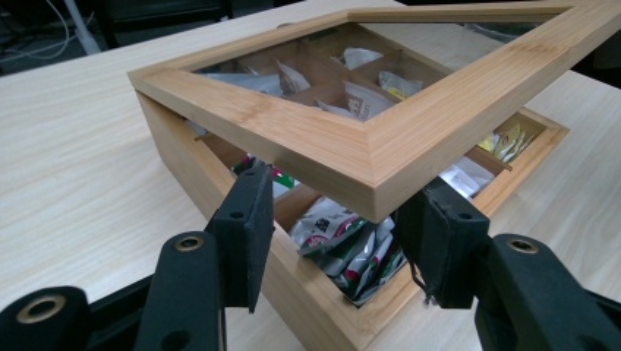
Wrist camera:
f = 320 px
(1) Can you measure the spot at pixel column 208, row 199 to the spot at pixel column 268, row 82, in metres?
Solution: 0.107 metres
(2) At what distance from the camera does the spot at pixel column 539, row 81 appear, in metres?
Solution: 0.115 metres
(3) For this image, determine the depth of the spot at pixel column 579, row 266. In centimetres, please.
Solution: 23.7 centimetres
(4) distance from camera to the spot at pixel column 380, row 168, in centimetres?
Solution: 7.5 centimetres
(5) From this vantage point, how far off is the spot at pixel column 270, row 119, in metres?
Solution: 0.106 metres
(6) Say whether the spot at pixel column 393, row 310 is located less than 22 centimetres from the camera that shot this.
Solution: Yes
